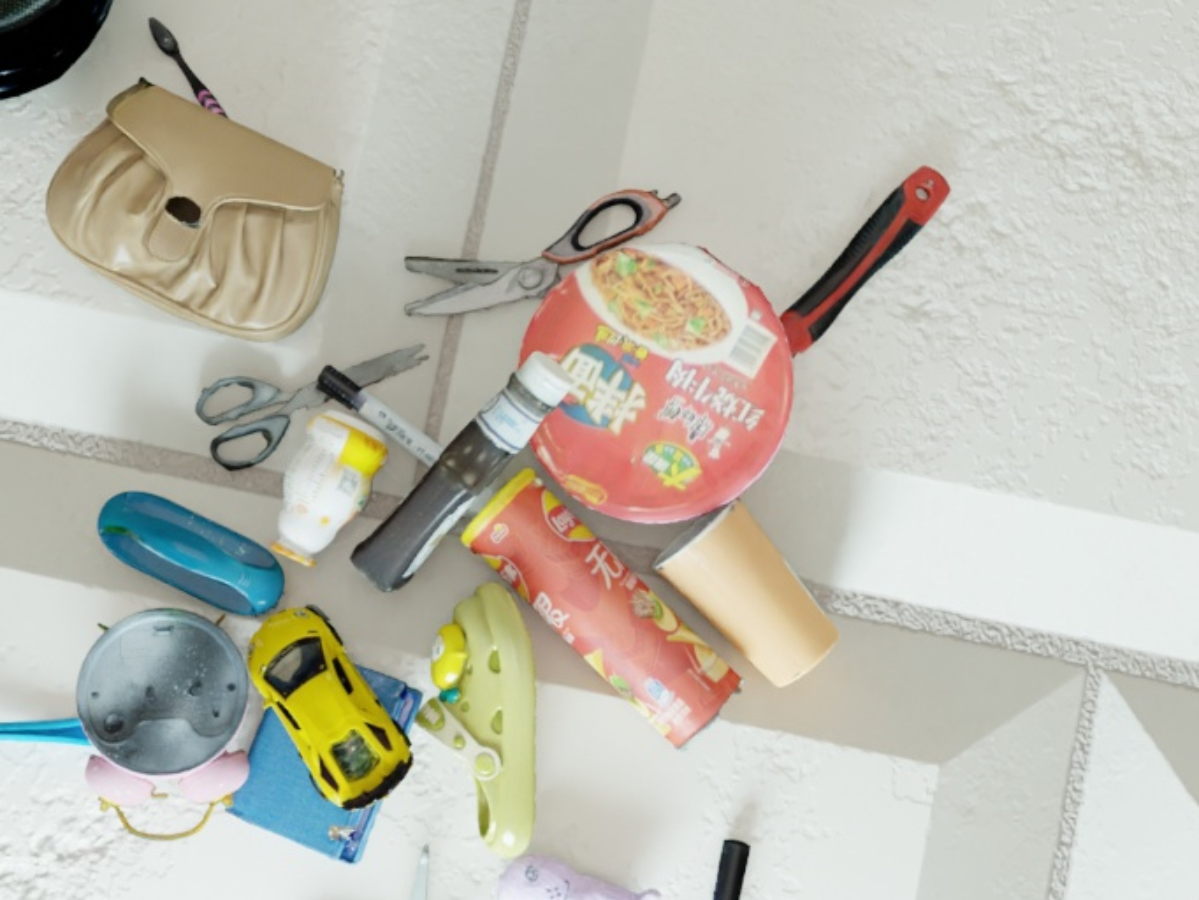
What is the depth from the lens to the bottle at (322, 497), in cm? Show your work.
Edges: (355, 417), (290, 559)
Actual span across the view ≈ 11.2 cm
Span in the image = sqrt((355 - 290)^2 + (559 - 417)^2) = 156 px
Focal length ≈ 1610 px
Depth = focal length * actual span / span in the image = 1610 * 11.2 / 156 = 115.6 cm
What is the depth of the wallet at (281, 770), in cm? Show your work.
Edges: (362, 667), (295, 843)
Actual span across the view ≈ 13.3 cm
Span in the image = sqrt((362 - 295)^2 + (843 - 667)^2) = 188 px
Depth = focal length * actual span / span in the image = 1610 * 13.3 / 188 = 113.9 cm
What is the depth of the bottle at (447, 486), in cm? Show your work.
Edges: (562, 369), (369, 579)
Actual span across the view ≈ 19.8 cm
Span in the image = sqrt((562 - 369)^2 + (579 - 369)^2) = 285 px
Depth = focal length * actual span / span in the image = 1610 * 19.8 / 285 = 111.9 cm
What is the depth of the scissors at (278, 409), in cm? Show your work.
Edges: (196, 400), (424, 362)
Actual span across the view ≈ 17.0 cm
Span in the image = sqrt((424 - 196)^2 + (400 - 362)^2) = 231 px
Depth = focal length * actual span / span in the image = 1610 * 17.0 / 231 = 118.5 cm
